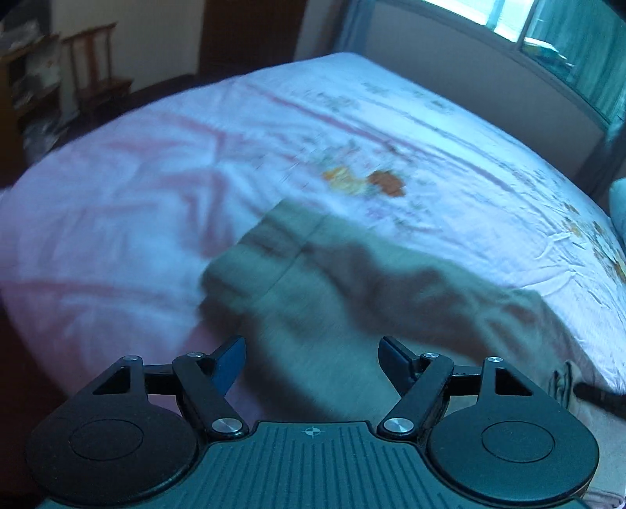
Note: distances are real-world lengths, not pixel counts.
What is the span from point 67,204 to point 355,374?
34.0 centimetres

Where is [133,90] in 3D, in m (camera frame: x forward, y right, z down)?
(1.477, -1.258, -1.263)

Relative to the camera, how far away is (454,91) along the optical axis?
126.4 cm

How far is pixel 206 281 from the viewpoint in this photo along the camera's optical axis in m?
0.186

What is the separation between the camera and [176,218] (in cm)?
27.1

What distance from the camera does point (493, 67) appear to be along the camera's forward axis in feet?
3.540

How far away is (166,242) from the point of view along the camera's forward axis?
0.248 metres

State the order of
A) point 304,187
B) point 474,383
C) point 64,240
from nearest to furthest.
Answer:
point 474,383 < point 64,240 < point 304,187

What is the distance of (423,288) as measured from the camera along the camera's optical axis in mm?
242

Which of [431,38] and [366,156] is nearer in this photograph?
[366,156]

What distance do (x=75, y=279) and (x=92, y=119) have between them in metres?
1.593

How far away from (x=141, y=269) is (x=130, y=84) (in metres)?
1.637

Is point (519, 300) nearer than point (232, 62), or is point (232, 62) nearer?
point (519, 300)

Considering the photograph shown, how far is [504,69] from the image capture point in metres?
1.054

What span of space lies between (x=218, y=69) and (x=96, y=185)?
6.932 ft

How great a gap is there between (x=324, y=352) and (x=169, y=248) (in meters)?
0.169

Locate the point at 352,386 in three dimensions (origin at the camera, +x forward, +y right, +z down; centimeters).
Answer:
(18.0, 2.6, 7.7)

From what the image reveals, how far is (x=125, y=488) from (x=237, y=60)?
229.9 cm

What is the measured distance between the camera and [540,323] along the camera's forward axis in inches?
10.29

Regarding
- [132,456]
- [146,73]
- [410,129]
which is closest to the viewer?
[132,456]

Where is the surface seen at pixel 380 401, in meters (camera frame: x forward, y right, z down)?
(0.181, 0.046, 0.089)

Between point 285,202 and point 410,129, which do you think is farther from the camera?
point 410,129

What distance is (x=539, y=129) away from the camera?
115.1 centimetres
